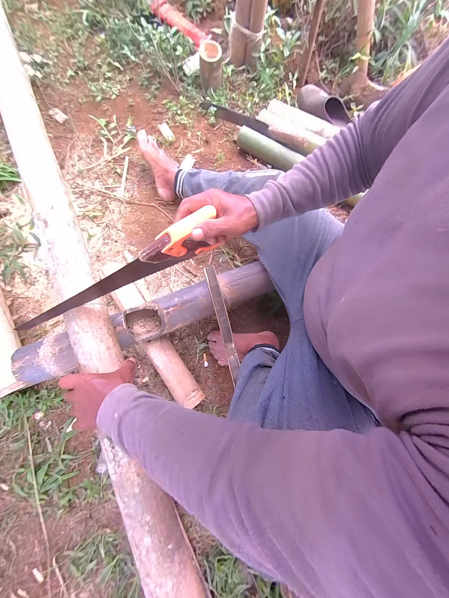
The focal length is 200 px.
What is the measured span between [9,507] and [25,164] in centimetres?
85.9

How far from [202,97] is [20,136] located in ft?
2.277

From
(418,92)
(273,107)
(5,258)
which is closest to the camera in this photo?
(418,92)

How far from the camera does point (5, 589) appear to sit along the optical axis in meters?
0.500

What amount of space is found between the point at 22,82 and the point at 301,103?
898mm

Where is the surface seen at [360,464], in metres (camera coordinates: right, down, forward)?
(0.080, 0.098, 0.120)

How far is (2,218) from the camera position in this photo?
0.727m

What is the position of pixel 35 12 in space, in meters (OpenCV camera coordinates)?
(-0.859, -1.300, 0.917)

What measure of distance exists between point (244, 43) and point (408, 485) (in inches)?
51.35

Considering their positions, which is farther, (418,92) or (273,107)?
(273,107)

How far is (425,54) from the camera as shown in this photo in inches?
32.11

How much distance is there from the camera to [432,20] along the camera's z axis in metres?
0.737

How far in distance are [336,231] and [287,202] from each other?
19.8 cm

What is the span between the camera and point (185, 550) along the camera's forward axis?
0.361 meters

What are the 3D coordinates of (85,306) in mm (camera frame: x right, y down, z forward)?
(-282, 15, 412)

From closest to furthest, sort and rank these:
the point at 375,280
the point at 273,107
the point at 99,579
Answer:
the point at 375,280 → the point at 99,579 → the point at 273,107

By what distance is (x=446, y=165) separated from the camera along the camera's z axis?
0.497 ft

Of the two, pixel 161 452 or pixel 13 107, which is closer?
pixel 161 452

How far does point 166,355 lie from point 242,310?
26.4cm

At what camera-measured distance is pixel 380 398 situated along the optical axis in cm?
15.2

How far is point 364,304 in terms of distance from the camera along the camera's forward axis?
18.7 cm

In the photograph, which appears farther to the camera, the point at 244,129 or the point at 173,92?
the point at 173,92

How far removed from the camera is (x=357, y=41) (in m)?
0.745
